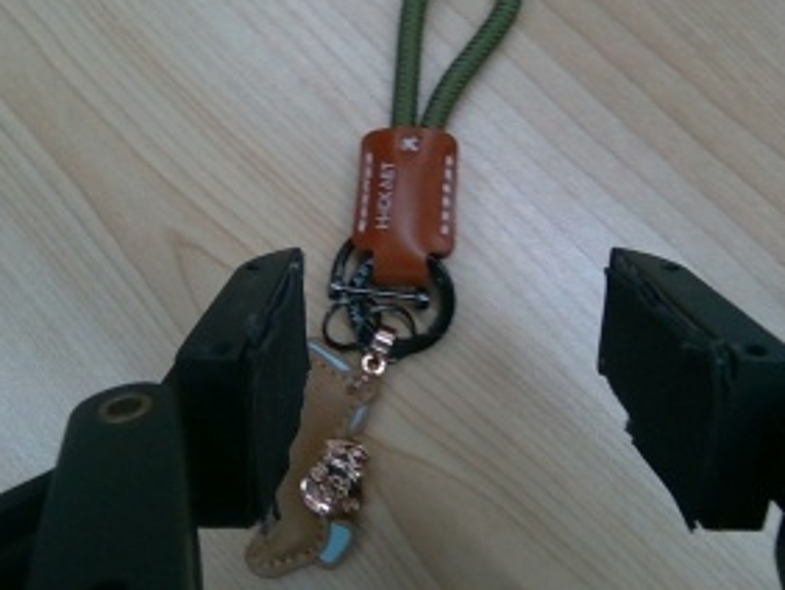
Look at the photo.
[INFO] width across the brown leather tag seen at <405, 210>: 2.4cm
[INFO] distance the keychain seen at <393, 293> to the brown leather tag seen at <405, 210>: 2.1cm
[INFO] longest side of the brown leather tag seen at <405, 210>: 3.9cm
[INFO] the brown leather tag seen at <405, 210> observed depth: 14.9cm
